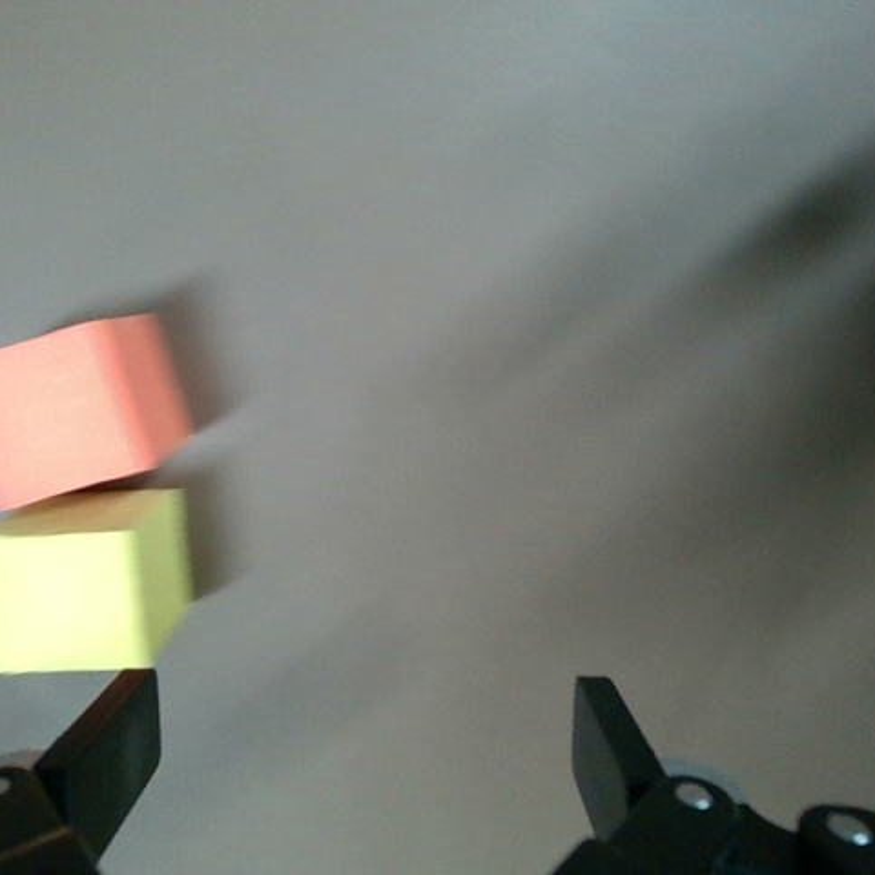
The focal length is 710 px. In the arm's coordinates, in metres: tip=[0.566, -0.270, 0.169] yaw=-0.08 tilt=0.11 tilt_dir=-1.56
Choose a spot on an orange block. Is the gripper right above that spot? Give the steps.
Orange block: at (61, 412)
Going straight down, the gripper lands at: (386, 503)
Gap right in the image: about -0.119 m
Gap up in the image: about 0.056 m
Image right, in the arm's axes = (cos(yaw), sin(yaw)) = (cos(-0.08), sin(-0.08)) = (0.997, -0.080)
Image up, in the arm's axes = (-sin(yaw), cos(yaw)) = (0.080, 0.997)
Move = gap right * image right + gap up * image up = -0.119 * (0.997, -0.080) + 0.056 * (0.080, 0.997) = (-0.114, 0.065) m
Goal = tip + move = (0.566, -0.270) + (-0.114, 0.065) = (0.452, -0.205) m
Distance to move = sqrt((-0.114)^2 + 0.065^2) = 0.131 m
Lined up (within 0.02 m)? 0.131 >= 0.02, so no
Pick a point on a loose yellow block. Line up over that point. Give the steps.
Loose yellow block: at (81, 578)
Going straight down, the gripper lands at: (386, 503)
Gap right in the image: about -0.120 m
Gap up in the image: about -0.012 m
Image right, in the arm's axes = (cos(yaw), sin(yaw)) = (cos(-0.08), sin(-0.08)) = (0.997, -0.080)
Image up, in the arm's axes = (-sin(yaw), cos(yaw)) = (0.080, 0.997)
Move = gap right * image right + gap up * image up = -0.120 * (0.997, -0.080) + (-0.012) * (0.080, 0.997) = (-0.121, -0.002) m
Goal = tip + move = (0.566, -0.270) + (-0.121, -0.002) = (0.445, -0.272) m
Distance to move = sqrt((-0.121)^2 + (-0.002)^2) = 0.121 m
Already lined up (within 0.02 m)? 0.121 >= 0.02, so no
